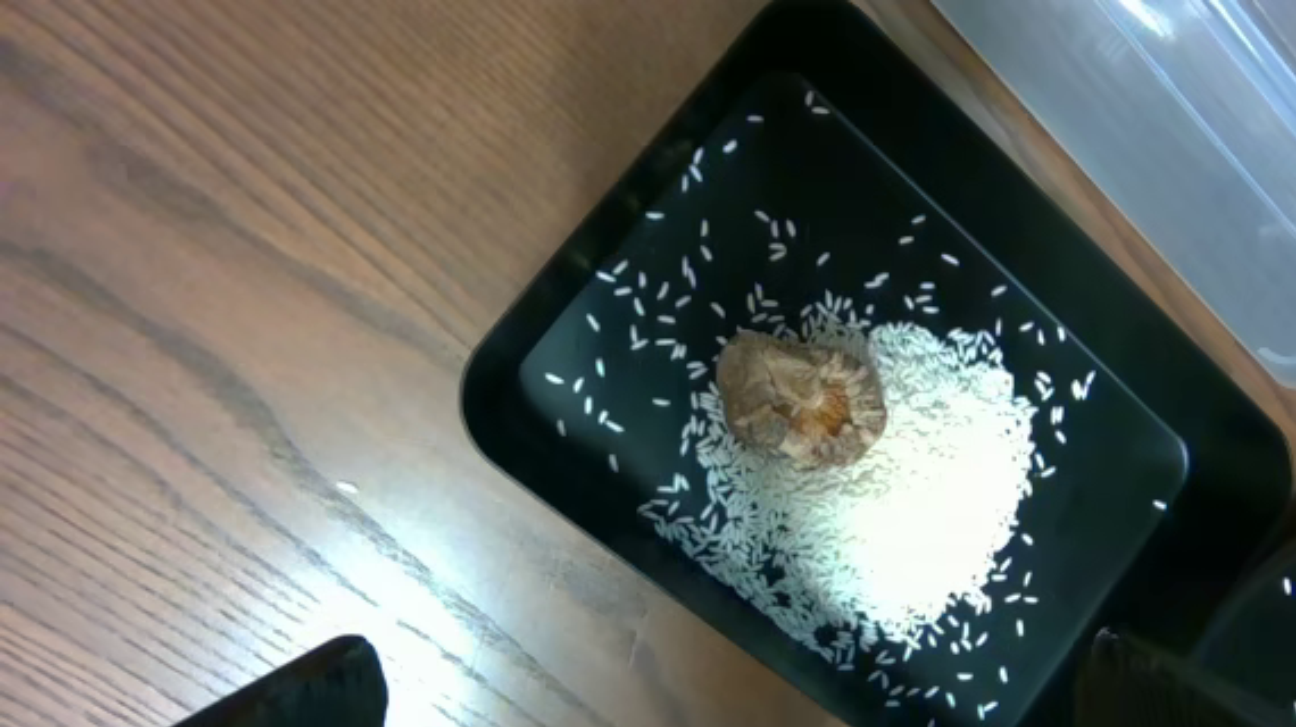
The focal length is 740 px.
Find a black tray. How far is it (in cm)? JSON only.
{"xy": [851, 166], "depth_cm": 28.3}
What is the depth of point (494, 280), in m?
0.26
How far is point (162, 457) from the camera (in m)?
0.24
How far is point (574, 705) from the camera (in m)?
0.27
